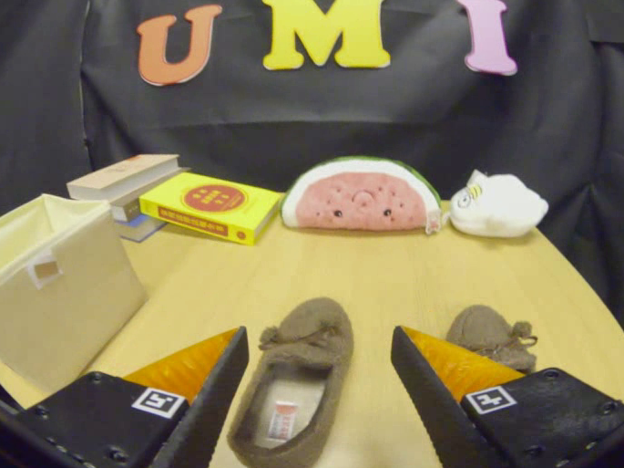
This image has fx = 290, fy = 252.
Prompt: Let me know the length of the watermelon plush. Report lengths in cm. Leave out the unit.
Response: 28.7

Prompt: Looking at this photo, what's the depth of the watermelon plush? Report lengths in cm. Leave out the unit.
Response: 52.3

